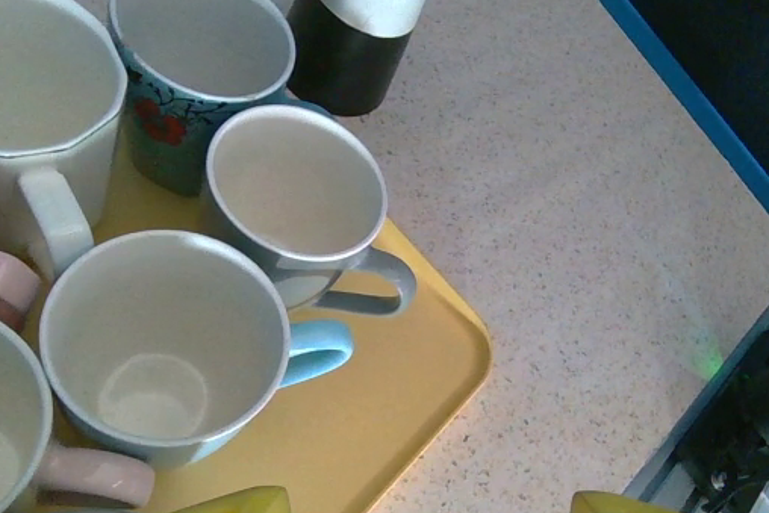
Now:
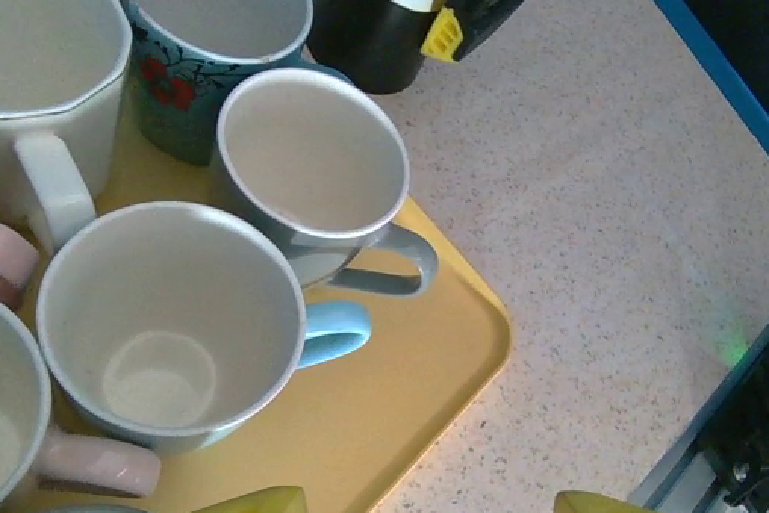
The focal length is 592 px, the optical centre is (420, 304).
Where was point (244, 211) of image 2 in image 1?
[232, 238]
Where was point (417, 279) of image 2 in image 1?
[396, 299]
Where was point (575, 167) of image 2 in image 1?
[552, 191]
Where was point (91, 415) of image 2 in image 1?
[90, 428]
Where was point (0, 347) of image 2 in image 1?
[4, 367]
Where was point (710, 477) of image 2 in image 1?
[689, 486]
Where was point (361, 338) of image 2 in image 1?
[343, 355]
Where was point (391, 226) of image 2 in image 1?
[371, 249]
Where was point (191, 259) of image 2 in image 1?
[182, 283]
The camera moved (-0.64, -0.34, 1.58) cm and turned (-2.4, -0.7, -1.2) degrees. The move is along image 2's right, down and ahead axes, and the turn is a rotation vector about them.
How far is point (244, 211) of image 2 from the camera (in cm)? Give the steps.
In image 1: (232, 238)
Lens distortion: small
Corrected for the turn = (232, 238) rotated by (2.4, 0.7, 1.2) degrees = (241, 209)
Parallax in x = 241 - 244 = -3 px, too small to triangulate
Depth ≈ 22.6 cm
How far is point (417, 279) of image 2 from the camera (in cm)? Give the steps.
In image 1: (396, 299)
Lens distortion: small
Corrected for the turn = (396, 299) rotated by (2.4, 0.7, 1.2) degrees = (404, 274)
Parallax in x = 404 - 417 = -13 px
Pixels from centre = 404 - 420 = -16 px
Depth = (focal length · move right - pixels from centre · move ahead) / parallax = (592 · (-0.64) - (-16) · 1.58) / (-13) = (-378.88 - (-25.28)) / (-13) = -353.6 / (-13) = 27.2 cm
